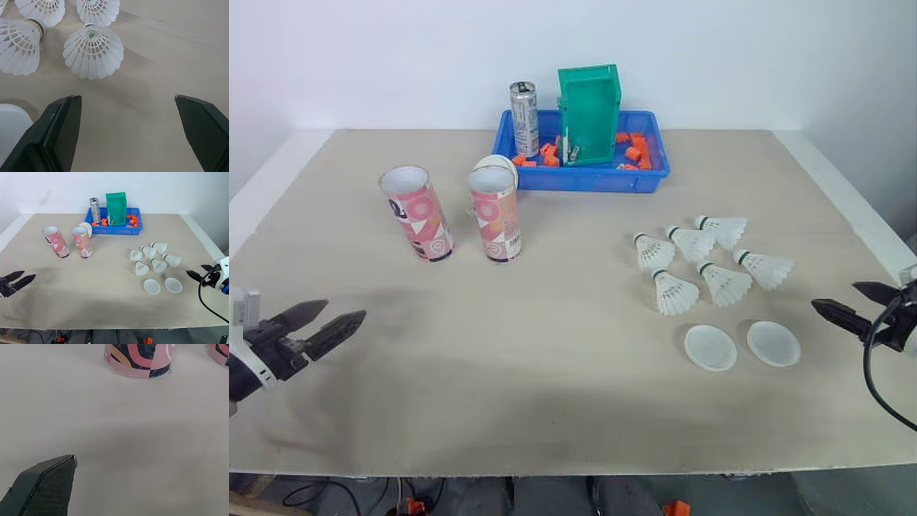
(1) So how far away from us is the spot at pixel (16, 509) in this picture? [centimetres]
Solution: Somewhere near 6.7 centimeters.
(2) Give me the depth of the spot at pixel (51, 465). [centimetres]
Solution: The depth is 8.9 centimeters.
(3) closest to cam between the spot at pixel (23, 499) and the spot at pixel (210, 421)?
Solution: The spot at pixel (23, 499).
